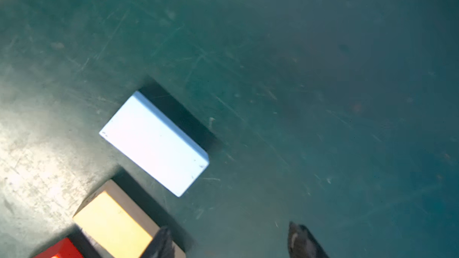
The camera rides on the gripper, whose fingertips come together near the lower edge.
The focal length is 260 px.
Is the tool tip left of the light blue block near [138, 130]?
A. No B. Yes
A
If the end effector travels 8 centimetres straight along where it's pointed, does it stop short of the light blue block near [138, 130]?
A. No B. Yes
A
